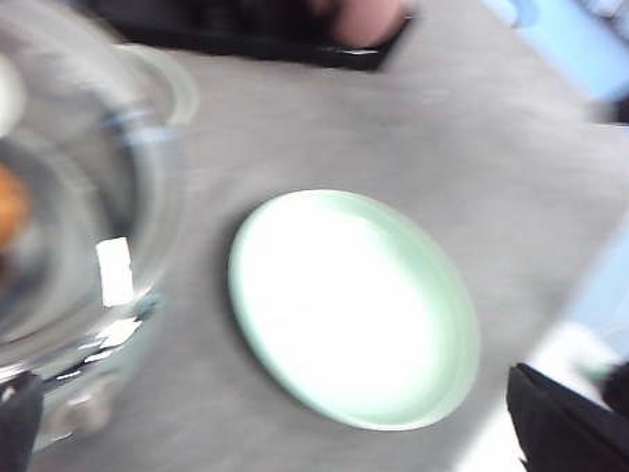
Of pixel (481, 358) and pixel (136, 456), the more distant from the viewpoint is pixel (481, 358).
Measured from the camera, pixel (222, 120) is 56 cm away.
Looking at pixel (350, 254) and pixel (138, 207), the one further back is pixel (350, 254).
